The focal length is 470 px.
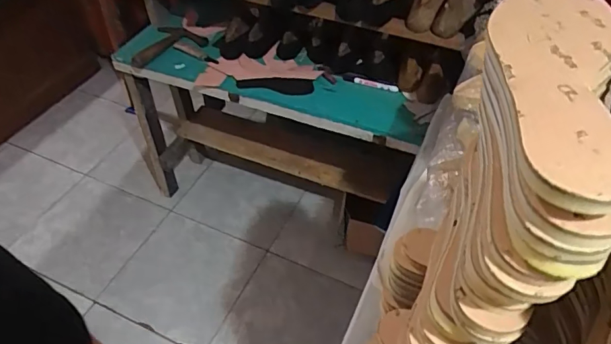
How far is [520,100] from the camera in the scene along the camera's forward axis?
26.5cm

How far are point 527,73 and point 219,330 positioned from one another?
1407mm

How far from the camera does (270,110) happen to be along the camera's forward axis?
1272 mm

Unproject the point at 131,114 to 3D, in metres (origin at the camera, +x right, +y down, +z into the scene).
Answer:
(-0.811, -0.267, 2.202)

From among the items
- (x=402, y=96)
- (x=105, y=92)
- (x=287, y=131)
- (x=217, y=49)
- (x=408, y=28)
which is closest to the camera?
(x=408, y=28)

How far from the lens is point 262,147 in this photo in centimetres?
170.9

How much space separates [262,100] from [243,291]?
2.240 ft

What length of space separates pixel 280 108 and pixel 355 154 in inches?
17.60

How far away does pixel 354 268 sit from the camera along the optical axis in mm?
1565

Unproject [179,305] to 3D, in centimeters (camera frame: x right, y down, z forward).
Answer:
(-41.8, 44.4, 156.4)

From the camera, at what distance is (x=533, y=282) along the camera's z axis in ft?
0.812

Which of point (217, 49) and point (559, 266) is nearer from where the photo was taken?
point (559, 266)

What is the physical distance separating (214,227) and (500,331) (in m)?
1.559

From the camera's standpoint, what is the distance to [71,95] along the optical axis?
2460 mm

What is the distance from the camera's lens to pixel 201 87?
52.33 inches

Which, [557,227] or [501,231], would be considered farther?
[501,231]

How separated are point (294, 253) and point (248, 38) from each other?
0.755 metres

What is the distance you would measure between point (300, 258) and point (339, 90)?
0.649 metres

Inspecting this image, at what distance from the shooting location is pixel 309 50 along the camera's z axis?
4.447ft

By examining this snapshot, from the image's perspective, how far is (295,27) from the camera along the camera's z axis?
1274mm

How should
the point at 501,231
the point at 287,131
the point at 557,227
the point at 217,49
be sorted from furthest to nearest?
the point at 287,131
the point at 217,49
the point at 501,231
the point at 557,227

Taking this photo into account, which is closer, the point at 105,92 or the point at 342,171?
the point at 342,171

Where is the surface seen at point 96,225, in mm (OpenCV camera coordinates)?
(-814, 208, 1839)
